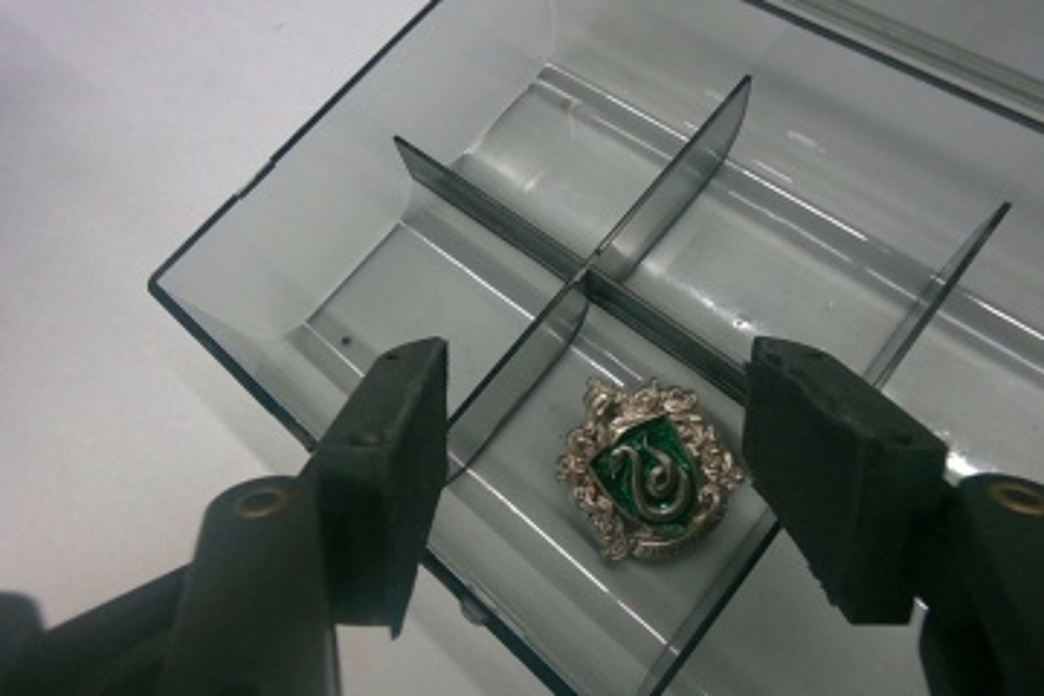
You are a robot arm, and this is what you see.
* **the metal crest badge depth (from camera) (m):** 0.127
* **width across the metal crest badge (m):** 0.032
